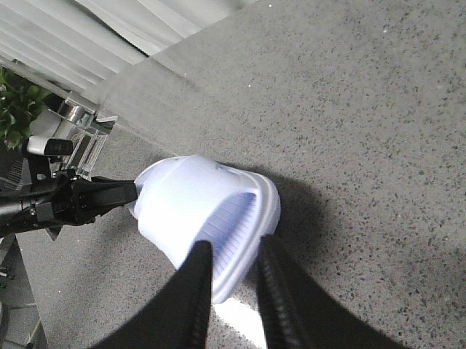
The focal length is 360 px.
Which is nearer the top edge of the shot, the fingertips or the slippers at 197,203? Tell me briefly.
The slippers at 197,203 is closer to the top edge than the fingertips.
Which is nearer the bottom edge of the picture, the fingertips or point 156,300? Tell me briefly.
Point 156,300 is closer to the bottom edge than the fingertips.
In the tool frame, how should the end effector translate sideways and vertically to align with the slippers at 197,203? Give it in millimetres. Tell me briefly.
Go 28 millimeters left and 52 millimeters down.
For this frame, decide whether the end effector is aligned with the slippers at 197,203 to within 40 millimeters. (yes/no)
No.
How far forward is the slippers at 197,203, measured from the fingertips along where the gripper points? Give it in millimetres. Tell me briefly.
148 millimeters from the fingertips.
